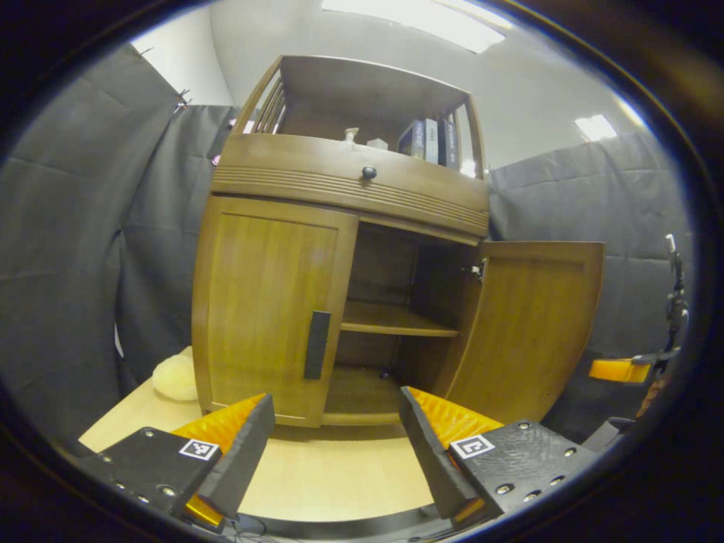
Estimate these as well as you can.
1. Where in the image can you see the cabinet?
(349, 177)
2. Of the spot at pixel (243, 440) and the spot at pixel (176, 286), which sits deeper in the scene?
The spot at pixel (176, 286)
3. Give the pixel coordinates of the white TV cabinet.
Not in view
4. I'm checking: the spot at pixel (317, 174) further than 0.18m from the camera?
Yes
